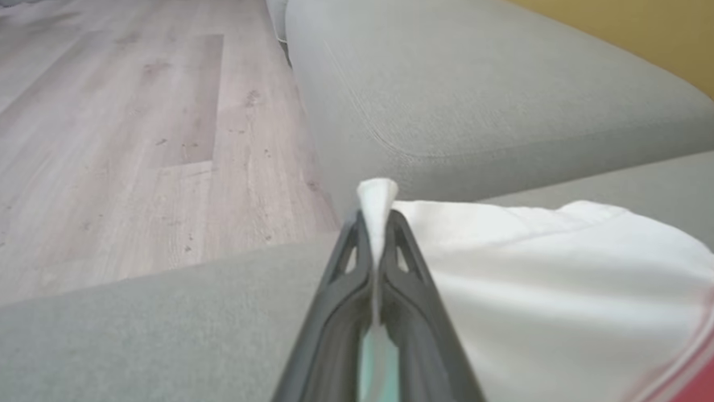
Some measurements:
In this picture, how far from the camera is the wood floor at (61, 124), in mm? 1257 millimetres
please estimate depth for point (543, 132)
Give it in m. 0.474 metres
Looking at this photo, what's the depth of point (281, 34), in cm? 152.4 centimetres
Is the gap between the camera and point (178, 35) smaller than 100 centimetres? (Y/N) N
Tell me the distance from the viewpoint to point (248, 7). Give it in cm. 239.9 centimetres
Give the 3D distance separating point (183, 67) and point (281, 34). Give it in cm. 43.5 centimetres
